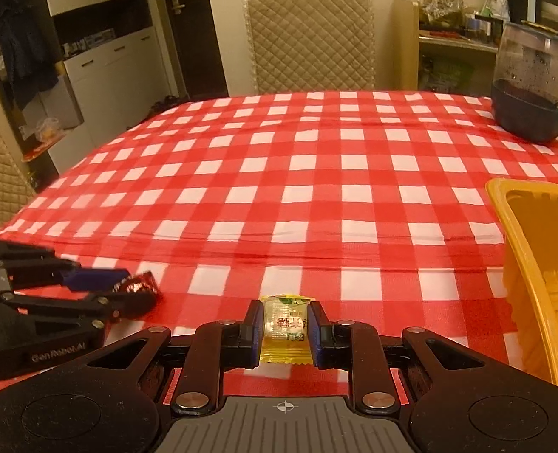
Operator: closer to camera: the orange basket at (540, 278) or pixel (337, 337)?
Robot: Pixel (337, 337) is closer to the camera.
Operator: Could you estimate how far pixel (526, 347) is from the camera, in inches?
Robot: Estimated at 5.2 in.
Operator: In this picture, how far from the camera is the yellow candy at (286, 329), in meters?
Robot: It's roughly 0.121 m from the lens.
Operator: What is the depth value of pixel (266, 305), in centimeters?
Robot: I'd estimate 13.2 cm.
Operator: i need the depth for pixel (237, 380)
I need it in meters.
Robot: About 0.170 m from the camera.
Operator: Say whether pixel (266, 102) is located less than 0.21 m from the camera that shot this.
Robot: no
